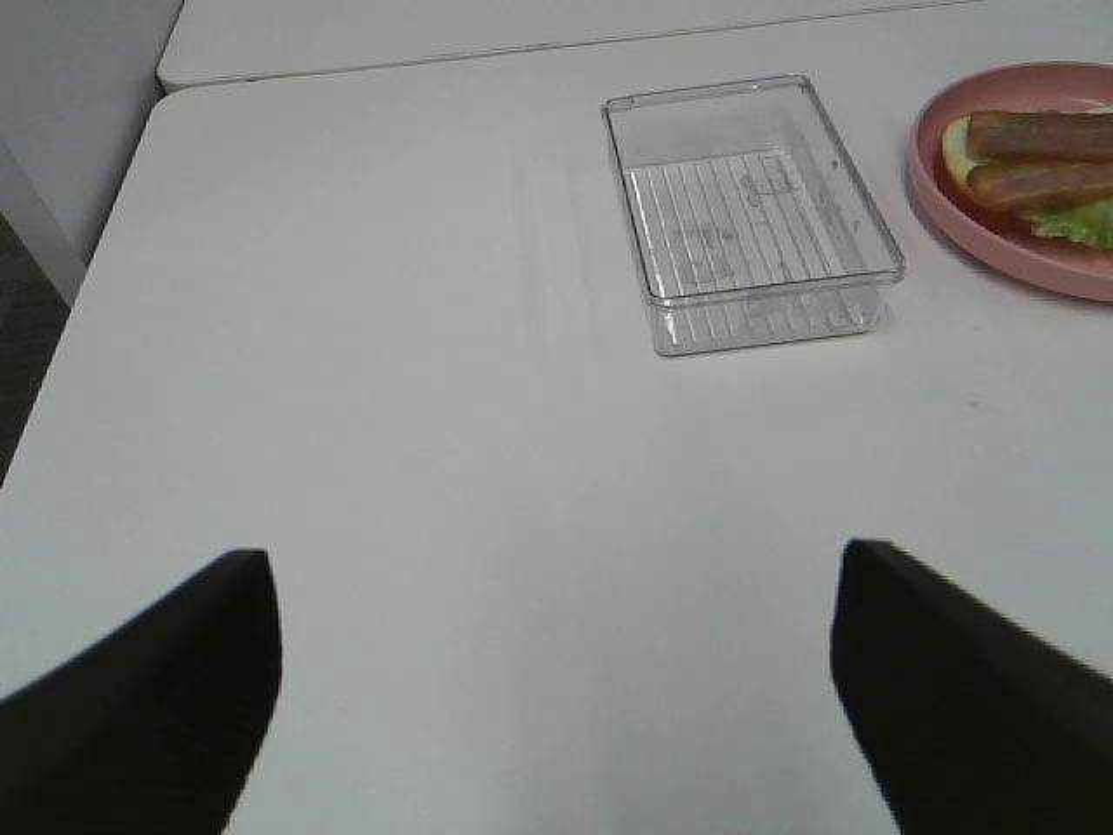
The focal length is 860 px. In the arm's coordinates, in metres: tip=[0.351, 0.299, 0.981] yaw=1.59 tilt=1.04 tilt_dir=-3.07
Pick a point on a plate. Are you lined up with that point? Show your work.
Plate: pixel (1068, 268)
Going straight down, the gripper lands: below the picture
Error right in the picture ≈ 0.264 m
Error up in the picture ≈ 0.286 m
Picture right, in the arm's axes = (cos(yaw), sin(yaw)) = (cos(1.59), sin(1.59)) = (-0.019, 1.000)
Picture up, in the arm's axes = (-sin(yaw), cos(yaw)) = (-1.000, -0.019)
Move = error right · picture right + error up · picture up = 0.264 · (-0.019, 1.000) + 0.286 · (-1.000, -0.019) = (-0.291, 0.259) m
Target = tip + move = (0.351, 0.299) + (-0.291, 0.259) = (0.060, 0.558) m
Length of the move = √((-0.291)² + 0.259²) = 0.390 m
Lined up (within 0.02 m)? 0.390 ≥ 0.02, so no
